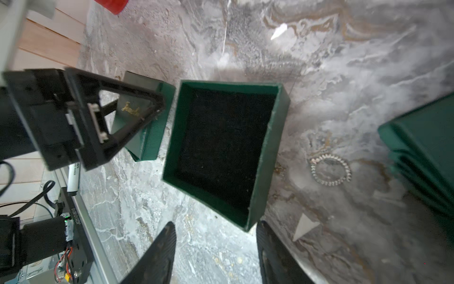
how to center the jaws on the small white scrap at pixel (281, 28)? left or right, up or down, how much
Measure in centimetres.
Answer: The move is 4.7 centimetres to the right and 10.5 centimetres up.
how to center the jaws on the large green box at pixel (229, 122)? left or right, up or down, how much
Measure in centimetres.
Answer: The move is 0.8 centimetres to the right and 4.1 centimetres up.
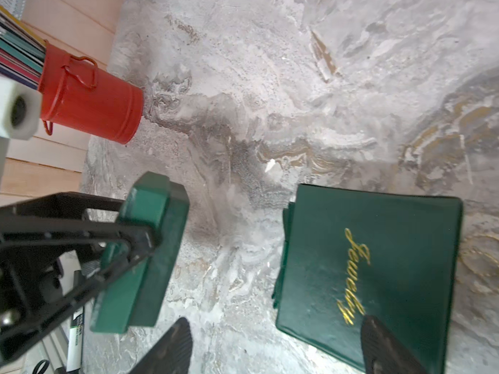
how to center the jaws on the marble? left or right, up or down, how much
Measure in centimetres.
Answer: The move is 10.6 centimetres to the right and 7.6 centimetres up.
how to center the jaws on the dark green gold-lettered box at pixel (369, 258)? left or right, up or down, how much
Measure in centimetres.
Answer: The move is 4.5 centimetres to the right and 0.5 centimetres up.
